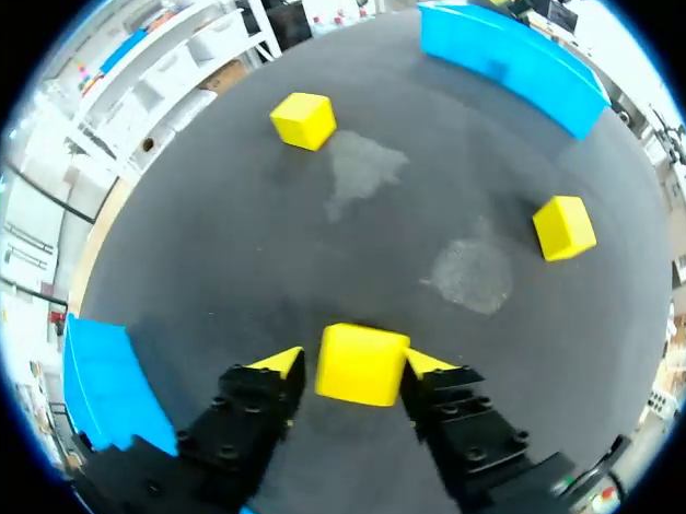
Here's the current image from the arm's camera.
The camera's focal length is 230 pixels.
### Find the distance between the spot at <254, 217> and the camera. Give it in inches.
6 inches, roughly.

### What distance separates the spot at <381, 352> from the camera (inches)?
Somewhere near 3 inches.

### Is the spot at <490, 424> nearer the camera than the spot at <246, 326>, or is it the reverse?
The spot at <490, 424>, it seems.

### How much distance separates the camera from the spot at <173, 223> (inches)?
Somewhere near 6 inches.

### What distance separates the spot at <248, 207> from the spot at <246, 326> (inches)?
About 3 inches.

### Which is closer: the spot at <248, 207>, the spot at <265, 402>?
The spot at <265, 402> is closer.

